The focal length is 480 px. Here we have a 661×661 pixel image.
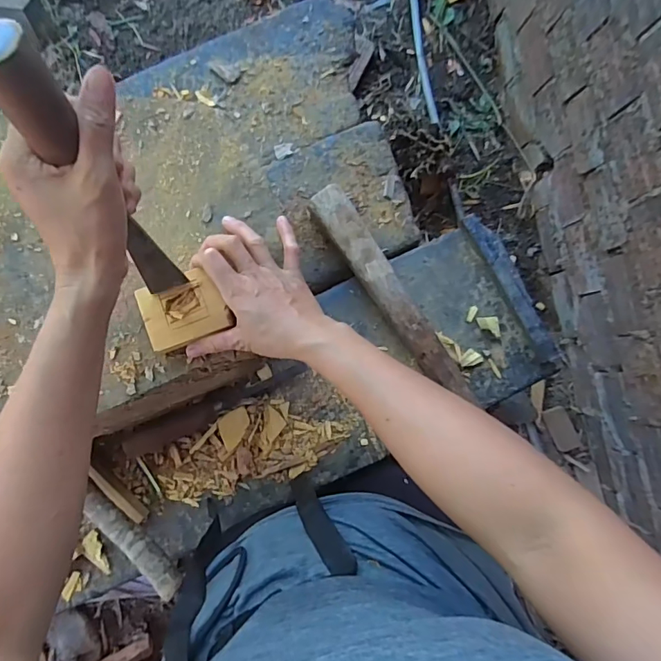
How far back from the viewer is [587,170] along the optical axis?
1142 millimetres

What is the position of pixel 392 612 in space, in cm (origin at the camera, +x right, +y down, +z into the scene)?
(3.6, 17.2, 30.8)

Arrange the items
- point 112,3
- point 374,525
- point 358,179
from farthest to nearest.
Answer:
point 112,3 > point 358,179 > point 374,525

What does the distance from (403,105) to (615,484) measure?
109.5 cm

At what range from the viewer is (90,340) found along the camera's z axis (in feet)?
0.941

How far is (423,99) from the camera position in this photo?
1.377 m

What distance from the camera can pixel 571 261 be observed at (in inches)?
49.11

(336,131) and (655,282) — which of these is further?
(655,282)

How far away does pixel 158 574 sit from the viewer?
1.792 ft

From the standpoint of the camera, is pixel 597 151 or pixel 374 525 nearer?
pixel 374 525

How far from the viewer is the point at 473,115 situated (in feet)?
4.570

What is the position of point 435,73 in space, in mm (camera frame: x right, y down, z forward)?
(290, -729, 1379)

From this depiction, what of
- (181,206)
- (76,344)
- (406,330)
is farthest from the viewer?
(406,330)

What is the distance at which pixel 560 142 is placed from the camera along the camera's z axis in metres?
1.220

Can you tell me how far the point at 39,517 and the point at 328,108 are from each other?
664 mm

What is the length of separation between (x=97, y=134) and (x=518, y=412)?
1.240 m

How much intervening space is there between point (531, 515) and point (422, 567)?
129 millimetres

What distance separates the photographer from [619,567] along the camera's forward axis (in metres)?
0.253

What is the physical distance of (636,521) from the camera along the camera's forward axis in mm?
1162

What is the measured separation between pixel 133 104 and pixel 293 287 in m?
0.267

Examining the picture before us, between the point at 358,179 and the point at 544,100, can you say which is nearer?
the point at 358,179

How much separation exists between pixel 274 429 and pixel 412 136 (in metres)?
0.866

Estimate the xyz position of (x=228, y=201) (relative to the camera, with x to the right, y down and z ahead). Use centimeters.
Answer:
(-10.7, -13.5, 49.1)
